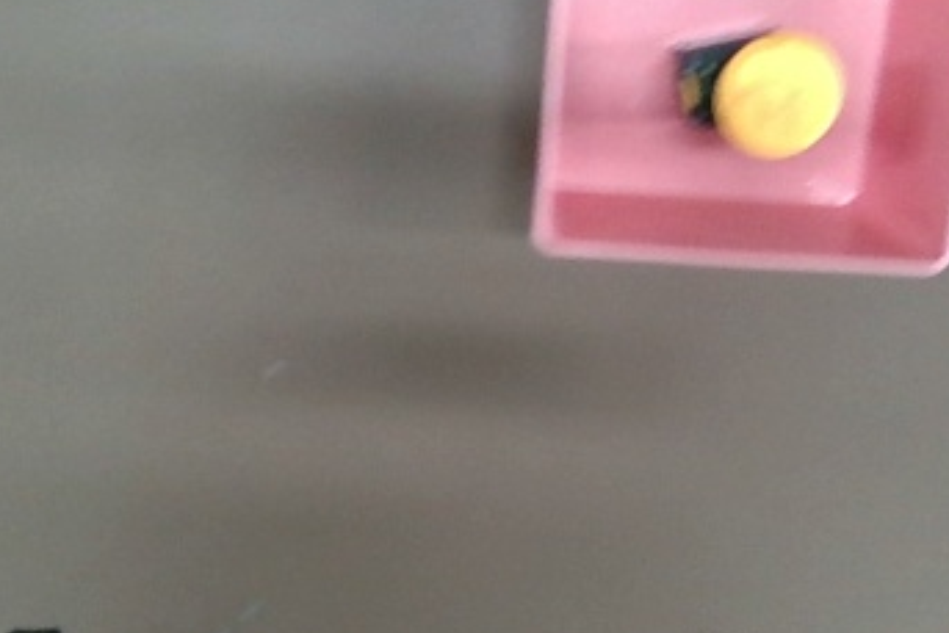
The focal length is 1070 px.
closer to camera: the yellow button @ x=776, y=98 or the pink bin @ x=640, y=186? When the yellow button @ x=776, y=98 and the pink bin @ x=640, y=186 are compared by distance to the camera, the closer is the yellow button.
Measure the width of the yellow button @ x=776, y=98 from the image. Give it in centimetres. The width across the yellow button @ x=776, y=98 works out to 4.2 cm.
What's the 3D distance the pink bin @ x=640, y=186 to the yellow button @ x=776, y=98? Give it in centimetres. In the real scene, the pink bin @ x=640, y=186 and the yellow button @ x=776, y=98 are separated by 9.6 cm, point to point.
